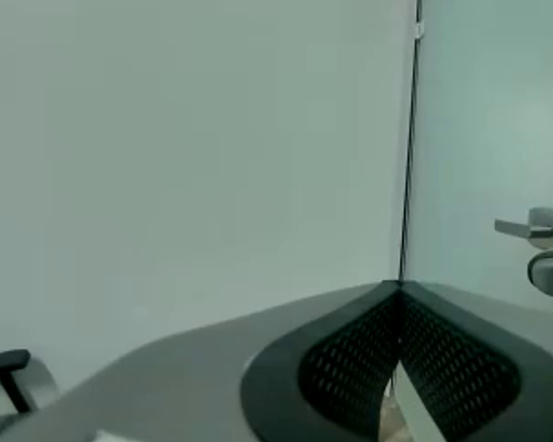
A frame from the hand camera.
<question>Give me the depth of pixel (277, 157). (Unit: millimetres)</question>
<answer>960mm.</answer>
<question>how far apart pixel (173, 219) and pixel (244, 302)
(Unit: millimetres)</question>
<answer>363mm.</answer>
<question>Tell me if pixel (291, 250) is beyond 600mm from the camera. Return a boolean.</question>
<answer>True</answer>
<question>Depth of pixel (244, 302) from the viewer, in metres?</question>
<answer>1.011m.</answer>
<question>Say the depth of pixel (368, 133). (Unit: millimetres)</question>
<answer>1067mm.</answer>
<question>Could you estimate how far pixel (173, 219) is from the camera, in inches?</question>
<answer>34.5in.</answer>
